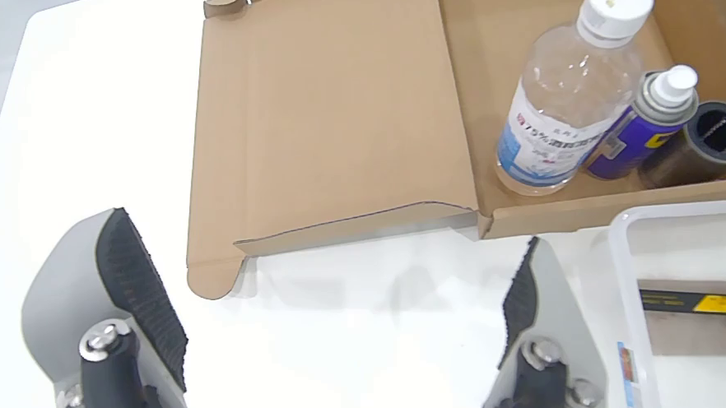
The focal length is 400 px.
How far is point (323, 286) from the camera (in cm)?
35.9
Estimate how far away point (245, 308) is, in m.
0.367
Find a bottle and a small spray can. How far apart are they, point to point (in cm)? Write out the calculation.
Bottle: pixel (584, 69), depth ≈ 21.1 cm
Small spray can: pixel (667, 99), depth ≈ 24.2 cm
Offset across the image ≈ 7.6 cm
Depth offset = 24.2 - 21.1 = 3.1 cm
Straight-line distance = √(offset across the image² + depth offset²) = √(7.6² + 3.1²) = 8.2 cm
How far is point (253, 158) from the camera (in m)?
0.391
